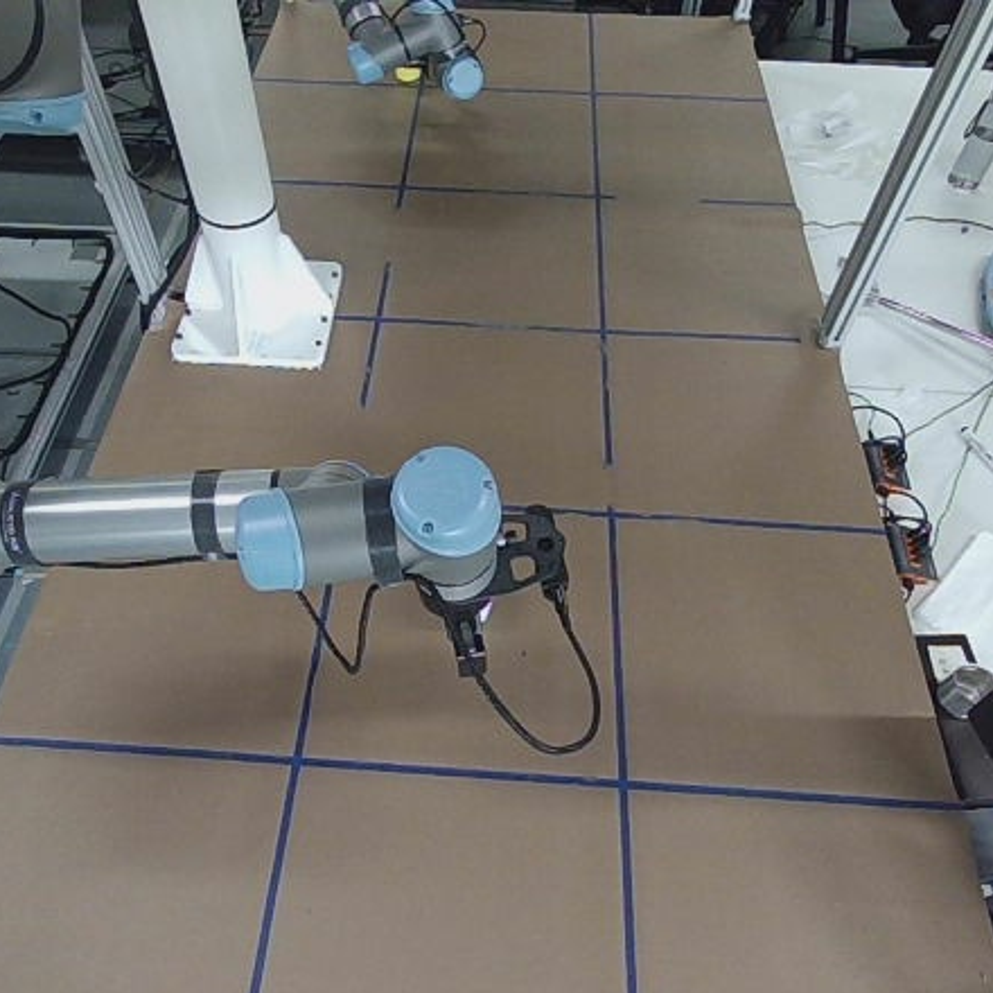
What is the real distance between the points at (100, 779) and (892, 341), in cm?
156.1
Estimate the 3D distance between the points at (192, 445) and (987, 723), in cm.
115.9
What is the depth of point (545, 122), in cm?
186.9
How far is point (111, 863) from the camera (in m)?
0.955
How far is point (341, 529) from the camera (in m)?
0.600
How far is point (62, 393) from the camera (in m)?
2.379
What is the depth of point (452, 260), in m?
1.583
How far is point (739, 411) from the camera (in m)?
1.359
